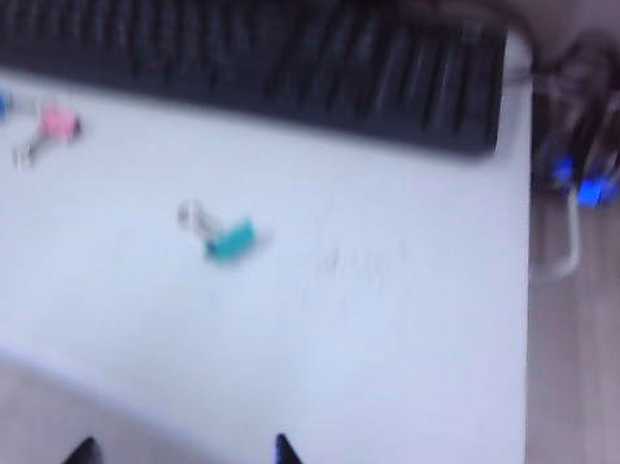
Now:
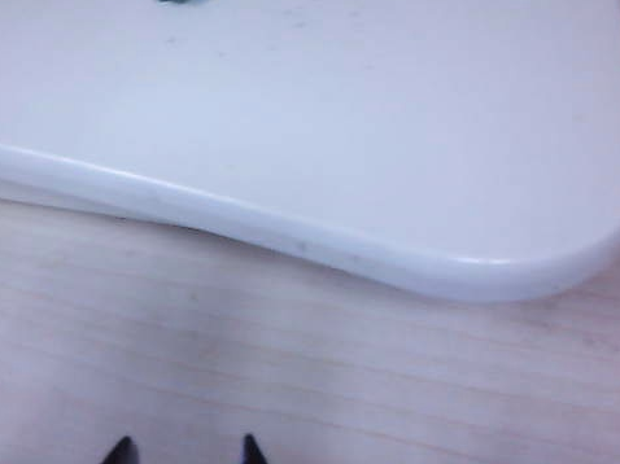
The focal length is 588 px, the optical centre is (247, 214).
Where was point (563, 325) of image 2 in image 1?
out of view
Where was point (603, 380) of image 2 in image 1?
out of view
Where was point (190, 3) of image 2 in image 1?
[226, 266]
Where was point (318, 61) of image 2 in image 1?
[314, 343]
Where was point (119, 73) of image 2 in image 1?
[171, 323]
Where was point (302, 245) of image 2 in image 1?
out of view
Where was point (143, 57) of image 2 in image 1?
[189, 312]
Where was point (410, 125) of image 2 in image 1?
[370, 415]
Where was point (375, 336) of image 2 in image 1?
out of view
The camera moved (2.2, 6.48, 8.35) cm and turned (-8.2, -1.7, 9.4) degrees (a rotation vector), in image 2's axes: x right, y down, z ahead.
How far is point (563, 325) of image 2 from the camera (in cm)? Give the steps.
In image 1: out of view, so can't triangulate
Estimated depth ≈ 18.9 cm
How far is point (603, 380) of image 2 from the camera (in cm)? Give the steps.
In image 1: out of view, so can't triangulate
Estimated depth ≈ 17.7 cm
